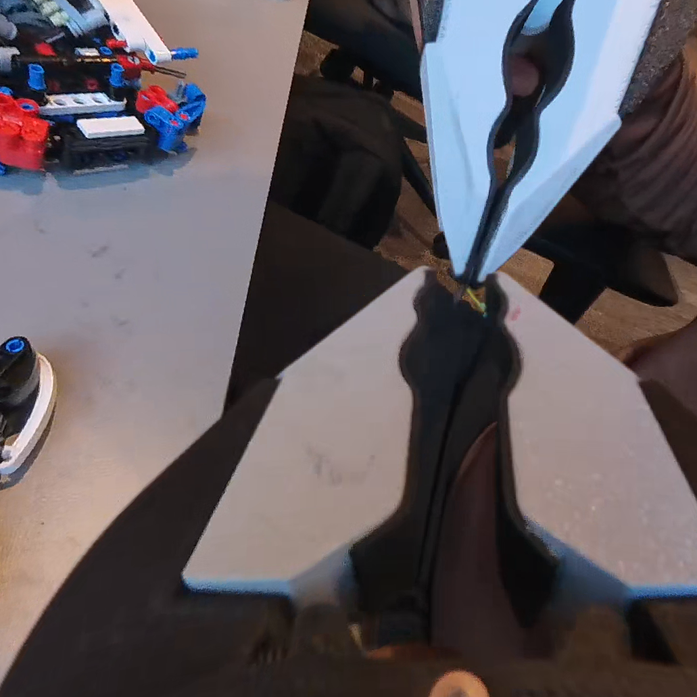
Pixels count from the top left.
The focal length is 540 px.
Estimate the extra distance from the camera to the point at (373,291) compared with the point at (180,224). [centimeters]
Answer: about 15.1 centimeters
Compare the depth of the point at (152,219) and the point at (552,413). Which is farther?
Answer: the point at (152,219)
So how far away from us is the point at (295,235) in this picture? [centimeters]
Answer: about 41.1 centimeters
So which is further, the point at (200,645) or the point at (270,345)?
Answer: the point at (270,345)
